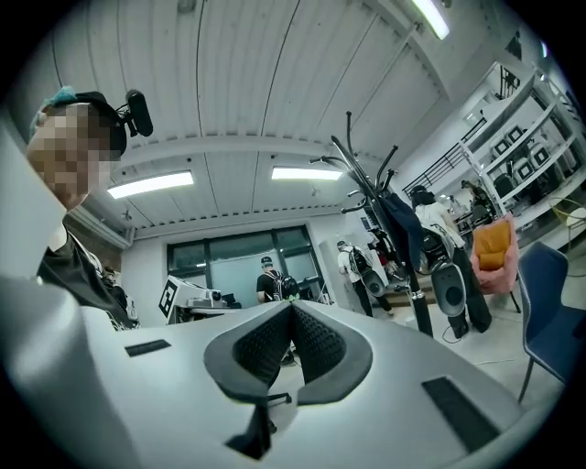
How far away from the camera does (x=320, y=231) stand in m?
3.767

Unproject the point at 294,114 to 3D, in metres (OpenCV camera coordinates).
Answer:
(0.022, -1.472, 1.375)

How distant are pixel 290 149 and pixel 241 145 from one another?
658 millimetres

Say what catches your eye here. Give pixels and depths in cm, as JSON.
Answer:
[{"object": "rack", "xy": [373, 193], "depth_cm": 46.8}]

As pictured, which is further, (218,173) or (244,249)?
(244,249)

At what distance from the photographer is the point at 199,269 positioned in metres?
2.720

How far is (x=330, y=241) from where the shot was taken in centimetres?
318.5

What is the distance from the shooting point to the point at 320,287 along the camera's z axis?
3.493 m

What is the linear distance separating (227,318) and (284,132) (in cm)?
207.2

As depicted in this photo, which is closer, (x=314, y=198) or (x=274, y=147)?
(x=274, y=147)

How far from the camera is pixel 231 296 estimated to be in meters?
2.192

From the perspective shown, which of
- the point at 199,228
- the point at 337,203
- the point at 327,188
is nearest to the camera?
the point at 199,228

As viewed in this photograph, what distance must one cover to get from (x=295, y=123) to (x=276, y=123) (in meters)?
0.243

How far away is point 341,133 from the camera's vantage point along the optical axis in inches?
70.66

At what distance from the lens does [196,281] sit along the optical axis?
2600 mm

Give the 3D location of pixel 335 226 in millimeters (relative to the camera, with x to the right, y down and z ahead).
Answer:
(1277, -234, 4003)

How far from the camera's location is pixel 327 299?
10.233 ft

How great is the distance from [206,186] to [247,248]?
178.3 cm
